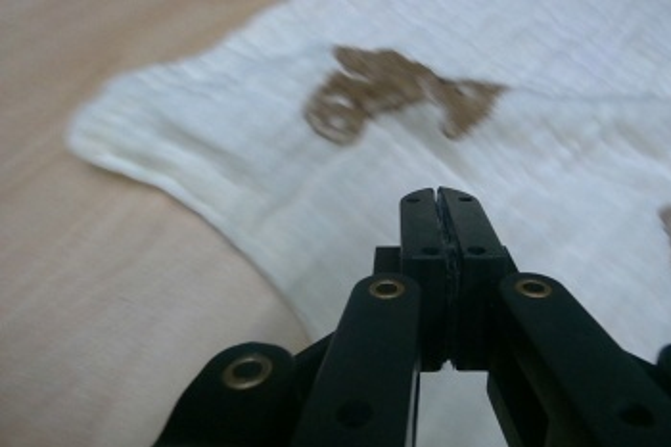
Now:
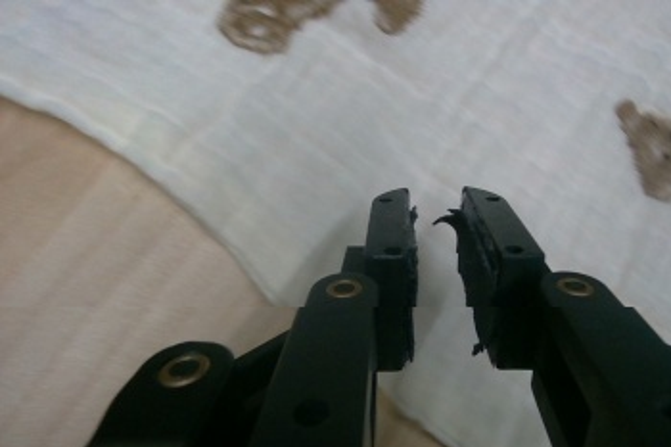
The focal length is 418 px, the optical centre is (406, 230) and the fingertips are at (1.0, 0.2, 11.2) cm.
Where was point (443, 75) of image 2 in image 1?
[497, 178]
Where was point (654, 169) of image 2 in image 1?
out of view
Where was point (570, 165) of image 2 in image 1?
[609, 259]
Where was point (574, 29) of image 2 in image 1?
[628, 145]
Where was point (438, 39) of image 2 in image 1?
[495, 148]
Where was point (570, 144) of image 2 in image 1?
[611, 241]
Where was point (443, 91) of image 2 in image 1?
[495, 191]
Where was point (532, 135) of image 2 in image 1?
[575, 232]
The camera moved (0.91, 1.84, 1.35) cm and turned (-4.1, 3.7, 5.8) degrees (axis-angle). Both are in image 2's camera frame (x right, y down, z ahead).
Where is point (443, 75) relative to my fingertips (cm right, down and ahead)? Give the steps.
Match in image 1: (497, 178)
Lens distortion: small
Without the rotation = (497, 178) rotated by (4.1, -3.7, -5.8) degrees = (463, 140)
Parallax in y = 140 - 75 = 65 px
Pixels from centre = 140 - 230 = -90 px
Depth = (focal length * move down - pixels from centre * move ahead) / parallax = (418 * 1.84 - (-90) * 1.35) / 65 = (769.12 - (-121.5)) / 65 = 890.62 / 65 = 13.7 cm
Right of the camera = (x - centre x) * depth / focal length = (443 - 406) * 13.7 / 418 = 1.2 cm
Down from the camera = (y - centre y) * depth / focal length = (75 - 230) * 13.7 / 418 = -5.1 cm
From the fingertips = (right, down, depth) - fingertips = (1.2, -5.1, 13.7) - (1.0, 0.2, 11.2) = (0.2, -5.3, 2.5) cm
Is that point where the fingertips would close? no
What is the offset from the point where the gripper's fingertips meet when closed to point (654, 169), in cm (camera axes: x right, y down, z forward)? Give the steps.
Match in image 1: out of view, so can't triangulate
Estimated depth ~ 14.7 cm
Right of the camera = (x - centre x) * depth / focal length = (654 - 406) * 14.7 / 418 = 8.7 cm
Down from the camera = (y - centre y) * depth / focal length = (169 - 230) * 14.7 / 418 = -2.1 cm
From the fingertips = (right, down, depth) - fingertips = (8.7, -2.1, 14.7) - (1.0, 0.2, 11.2) = (7.7, -2.3, 3.5) cm
Is that point where the fingertips would close? no
